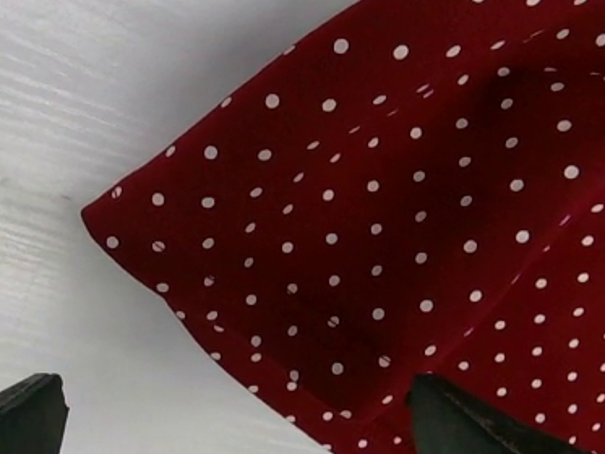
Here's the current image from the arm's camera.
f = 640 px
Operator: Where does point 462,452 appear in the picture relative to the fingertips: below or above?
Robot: In the picture, point 462,452 is below the fingertips.
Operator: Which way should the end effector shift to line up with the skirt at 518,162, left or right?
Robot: Right, no doubt.
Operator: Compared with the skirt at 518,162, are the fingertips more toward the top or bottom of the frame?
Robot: The fingertips are nearer the bottom of the frame than the skirt at 518,162.
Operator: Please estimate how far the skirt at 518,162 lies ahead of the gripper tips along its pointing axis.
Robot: Still 5.3 centimeters.
